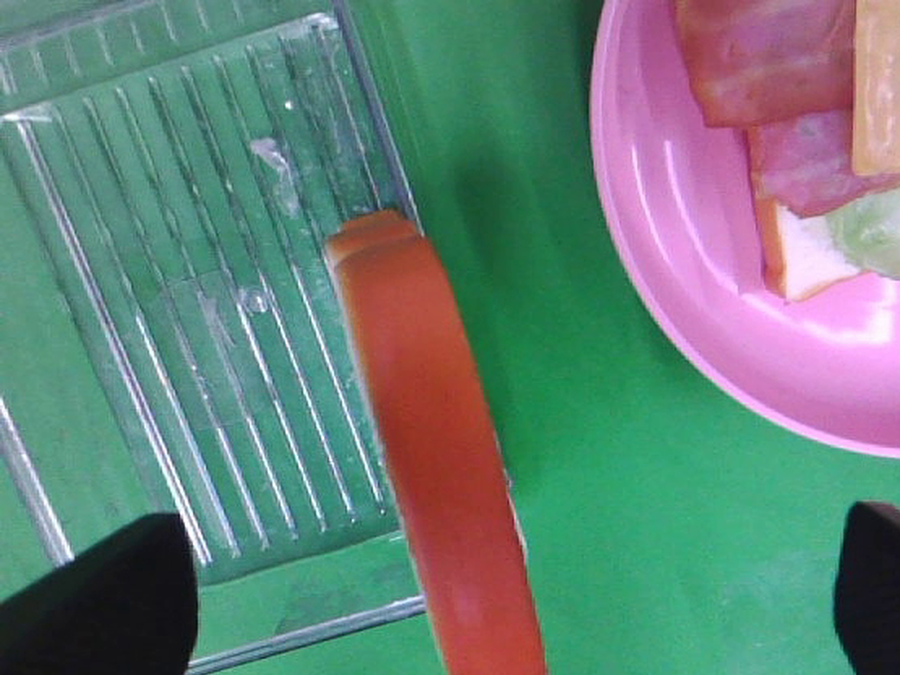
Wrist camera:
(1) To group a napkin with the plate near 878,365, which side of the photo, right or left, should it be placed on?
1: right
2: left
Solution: 1
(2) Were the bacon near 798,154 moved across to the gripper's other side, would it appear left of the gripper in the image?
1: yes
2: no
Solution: 1
